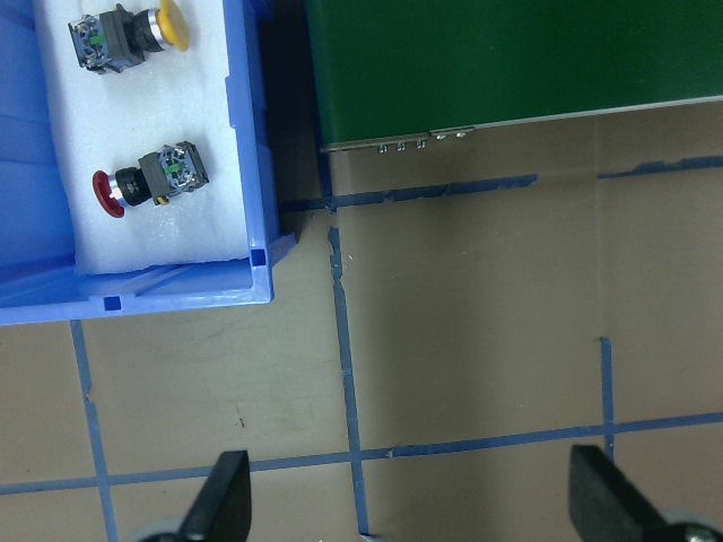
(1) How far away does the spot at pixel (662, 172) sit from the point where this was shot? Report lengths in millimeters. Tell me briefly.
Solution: The spot at pixel (662, 172) appears at a camera distance of 460 millimeters.
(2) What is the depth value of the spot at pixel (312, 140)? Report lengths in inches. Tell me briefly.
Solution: The z-distance from the camera to the spot at pixel (312, 140) is 17.7 inches.
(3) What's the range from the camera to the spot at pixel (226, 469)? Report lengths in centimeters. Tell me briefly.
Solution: The distance between the lens and the spot at pixel (226, 469) is 13.3 centimeters.
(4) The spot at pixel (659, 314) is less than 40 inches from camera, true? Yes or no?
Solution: yes
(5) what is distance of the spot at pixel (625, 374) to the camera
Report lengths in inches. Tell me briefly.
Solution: The z-distance from the camera to the spot at pixel (625, 374) is 19.1 inches.
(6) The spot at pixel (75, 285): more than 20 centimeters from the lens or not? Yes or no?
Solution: yes
